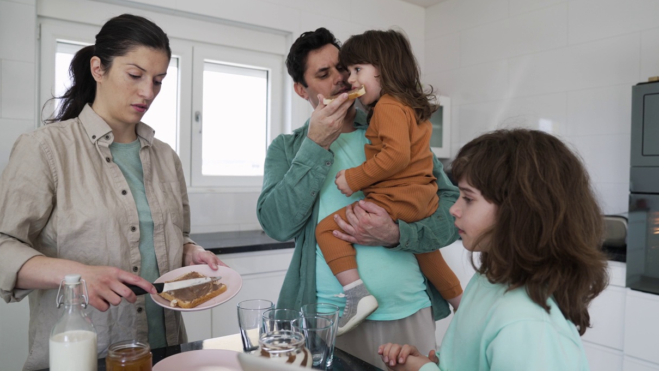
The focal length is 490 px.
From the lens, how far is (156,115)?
2813mm

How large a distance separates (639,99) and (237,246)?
6.37 feet

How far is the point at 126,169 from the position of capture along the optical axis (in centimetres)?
131

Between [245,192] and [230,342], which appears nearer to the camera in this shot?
[230,342]

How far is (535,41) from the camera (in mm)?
3107

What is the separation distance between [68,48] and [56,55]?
71 mm

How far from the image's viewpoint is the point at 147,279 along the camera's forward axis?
1.28 metres

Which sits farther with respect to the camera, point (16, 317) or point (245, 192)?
point (245, 192)

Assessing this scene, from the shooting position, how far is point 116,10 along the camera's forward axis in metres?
2.57

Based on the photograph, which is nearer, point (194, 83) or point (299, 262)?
point (299, 262)

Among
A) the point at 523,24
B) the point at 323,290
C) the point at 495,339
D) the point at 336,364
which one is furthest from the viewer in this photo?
the point at 523,24

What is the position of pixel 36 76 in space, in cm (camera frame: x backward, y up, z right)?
(-230, 51, -137)

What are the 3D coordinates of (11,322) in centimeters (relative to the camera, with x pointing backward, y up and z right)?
(-213, -59, -138)

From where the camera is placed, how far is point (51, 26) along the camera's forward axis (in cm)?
243

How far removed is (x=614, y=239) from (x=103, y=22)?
8.90 ft

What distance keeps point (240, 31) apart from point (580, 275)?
2591 mm

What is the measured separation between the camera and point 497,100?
3.33 meters

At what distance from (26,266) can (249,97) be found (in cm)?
225

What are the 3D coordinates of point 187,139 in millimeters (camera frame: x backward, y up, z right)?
(-2876, 266, -831)

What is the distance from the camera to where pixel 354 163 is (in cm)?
156

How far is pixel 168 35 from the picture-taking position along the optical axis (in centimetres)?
272

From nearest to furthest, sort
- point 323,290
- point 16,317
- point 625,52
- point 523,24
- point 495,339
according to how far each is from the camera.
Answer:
point 495,339
point 323,290
point 16,317
point 625,52
point 523,24

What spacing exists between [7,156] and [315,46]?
1.59 metres
